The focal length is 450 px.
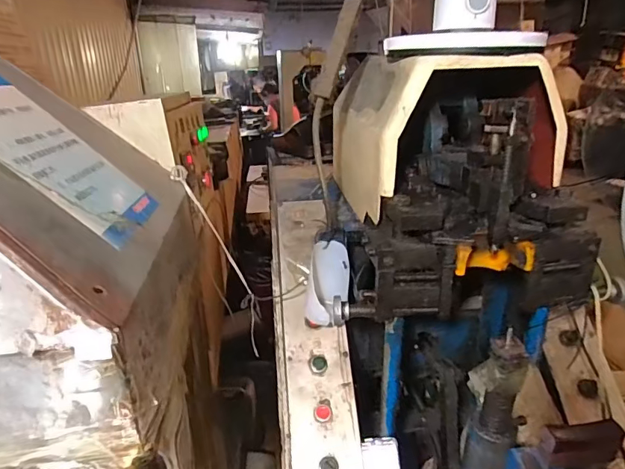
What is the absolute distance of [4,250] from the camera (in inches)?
15.89

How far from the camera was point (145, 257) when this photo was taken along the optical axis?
561mm

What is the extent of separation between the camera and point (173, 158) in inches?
34.33

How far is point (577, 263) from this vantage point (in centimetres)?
73.2

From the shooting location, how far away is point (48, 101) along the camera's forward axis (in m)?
0.696

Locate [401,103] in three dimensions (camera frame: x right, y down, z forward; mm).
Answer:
(137, -201, 695)

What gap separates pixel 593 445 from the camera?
1.684 feet

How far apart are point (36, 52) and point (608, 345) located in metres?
2.800

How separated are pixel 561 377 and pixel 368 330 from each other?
1.303 feet

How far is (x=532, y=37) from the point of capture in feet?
2.234

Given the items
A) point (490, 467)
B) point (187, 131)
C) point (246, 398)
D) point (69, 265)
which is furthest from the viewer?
point (246, 398)

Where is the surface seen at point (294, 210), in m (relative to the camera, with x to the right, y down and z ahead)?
(-0.042, -0.055, 1.058)

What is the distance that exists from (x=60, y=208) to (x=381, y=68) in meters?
0.623

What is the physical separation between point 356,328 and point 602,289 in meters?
0.499

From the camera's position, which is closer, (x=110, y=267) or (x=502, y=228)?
(x=110, y=267)

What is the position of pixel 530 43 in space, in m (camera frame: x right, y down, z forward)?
(0.331, -0.290, 0.686)

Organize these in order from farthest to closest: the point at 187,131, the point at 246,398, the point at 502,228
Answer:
the point at 246,398, the point at 187,131, the point at 502,228

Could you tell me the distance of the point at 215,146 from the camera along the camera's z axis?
1.666 metres

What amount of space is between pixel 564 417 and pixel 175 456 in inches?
28.29

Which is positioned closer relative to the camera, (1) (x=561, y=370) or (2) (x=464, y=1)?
(2) (x=464, y=1)

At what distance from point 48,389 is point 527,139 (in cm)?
64.4

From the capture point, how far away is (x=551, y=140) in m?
0.768
